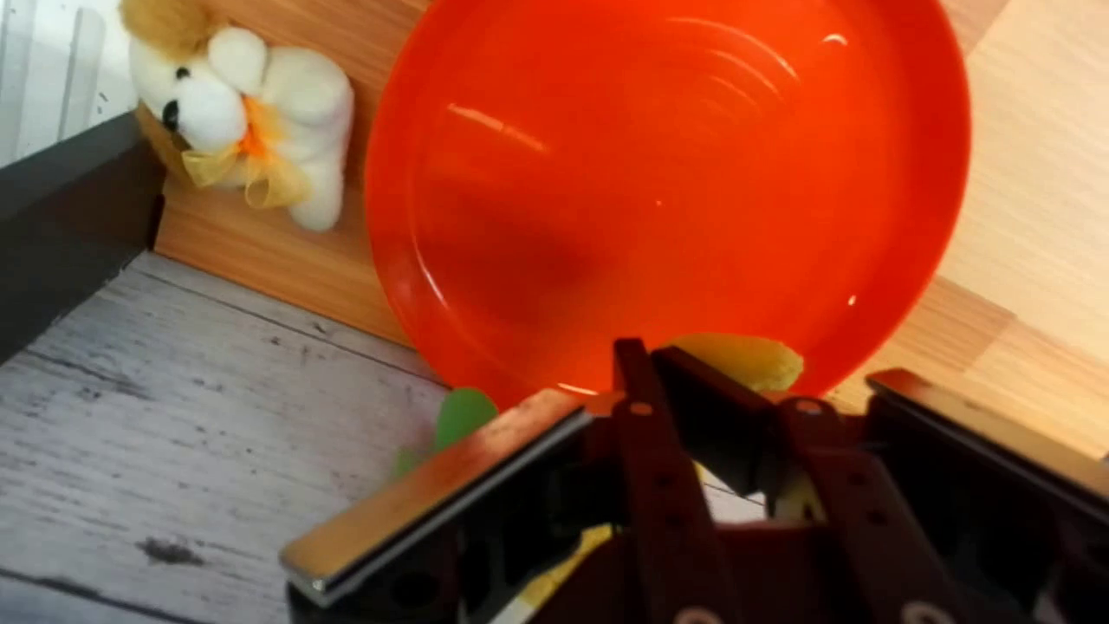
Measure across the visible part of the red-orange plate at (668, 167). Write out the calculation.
Actual span ≈ 18.4 cm
Edges: (367, 203), (959, 203)
Apparent span = 959 - 367 = 592 px
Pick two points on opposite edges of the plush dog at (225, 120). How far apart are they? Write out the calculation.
Actual span ≈ 4.3 cm
Edges: (200, 186), (258, 36)
Apparent span = √((258 - 200)² + (186 - 36)²) = 161 px
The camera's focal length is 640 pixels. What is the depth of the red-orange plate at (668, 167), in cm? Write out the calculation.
Distance from the camera = focal length × actual span / apparent span = 640 × 18.4 / 592 = 19.9 cm
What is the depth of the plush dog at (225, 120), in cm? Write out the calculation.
Distance from the camera = focal length × actual span / apparent span = 640 × 4.3 / 161 = 17.1 cm
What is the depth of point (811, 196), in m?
0.214
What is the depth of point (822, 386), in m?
0.226
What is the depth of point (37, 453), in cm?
14.3
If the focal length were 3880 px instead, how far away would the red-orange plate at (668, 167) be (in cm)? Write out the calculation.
Distance from the camera = focal length × actual span / apparent span = 3880 × 18.4 / 592 = 120.6 cm
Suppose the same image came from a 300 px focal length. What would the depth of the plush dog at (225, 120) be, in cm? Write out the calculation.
Distance from the camera = focal length × actual span / apparent span = 300 × 4.3 / 161 = 8.0 cm
